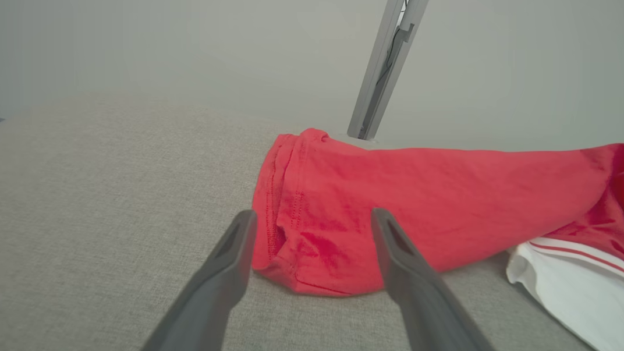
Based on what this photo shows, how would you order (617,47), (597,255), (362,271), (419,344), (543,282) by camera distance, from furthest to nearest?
(617,47) → (597,255) → (543,282) → (362,271) → (419,344)

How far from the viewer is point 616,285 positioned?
9.66 inches

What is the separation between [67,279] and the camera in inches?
6.47

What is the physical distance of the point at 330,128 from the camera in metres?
0.70

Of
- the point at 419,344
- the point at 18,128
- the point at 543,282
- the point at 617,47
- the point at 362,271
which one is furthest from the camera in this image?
the point at 617,47

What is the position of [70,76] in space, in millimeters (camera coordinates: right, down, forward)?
(-572, -234, 672)

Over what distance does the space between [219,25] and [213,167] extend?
0.45 meters

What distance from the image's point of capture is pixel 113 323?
0.494 ft

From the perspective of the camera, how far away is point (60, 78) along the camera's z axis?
2.225ft

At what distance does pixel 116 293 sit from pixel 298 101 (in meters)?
0.57

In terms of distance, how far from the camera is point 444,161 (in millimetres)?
286

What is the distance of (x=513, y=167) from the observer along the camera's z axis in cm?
28.2

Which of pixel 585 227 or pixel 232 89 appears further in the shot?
pixel 232 89

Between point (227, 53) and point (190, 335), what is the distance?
0.65m

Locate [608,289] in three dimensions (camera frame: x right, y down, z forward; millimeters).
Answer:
(264, 102, 239)

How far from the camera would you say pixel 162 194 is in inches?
9.14

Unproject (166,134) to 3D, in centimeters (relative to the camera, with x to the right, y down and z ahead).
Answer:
(-15.7, -4.4, 31.2)

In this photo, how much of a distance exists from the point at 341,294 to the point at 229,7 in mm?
590

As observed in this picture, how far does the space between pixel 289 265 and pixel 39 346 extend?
0.427 ft

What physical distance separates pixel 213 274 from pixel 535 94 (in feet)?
2.56

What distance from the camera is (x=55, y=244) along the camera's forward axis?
0.18 metres

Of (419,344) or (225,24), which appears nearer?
(419,344)

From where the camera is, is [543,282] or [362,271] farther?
[543,282]
